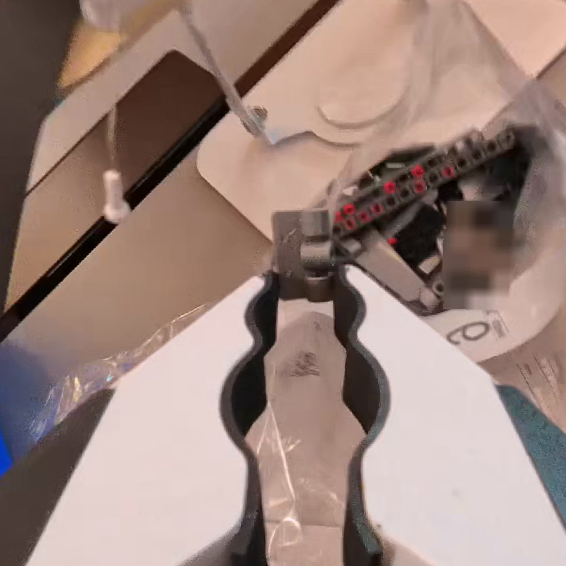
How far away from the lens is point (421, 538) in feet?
0.22

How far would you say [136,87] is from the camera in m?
0.51

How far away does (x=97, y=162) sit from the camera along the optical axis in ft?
1.59

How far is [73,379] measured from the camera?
0.37m

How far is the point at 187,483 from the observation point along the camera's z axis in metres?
0.07
